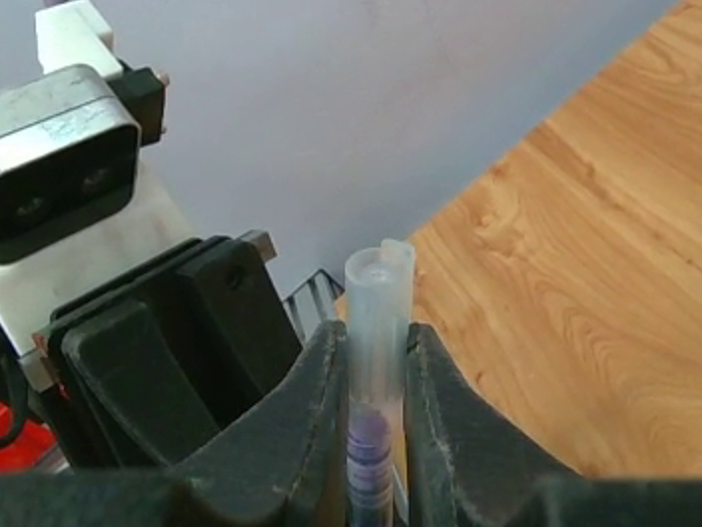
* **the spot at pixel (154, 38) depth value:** 68.0cm
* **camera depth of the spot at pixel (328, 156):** 76.7cm
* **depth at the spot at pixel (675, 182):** 55.9cm
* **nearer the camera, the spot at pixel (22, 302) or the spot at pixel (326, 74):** the spot at pixel (22, 302)
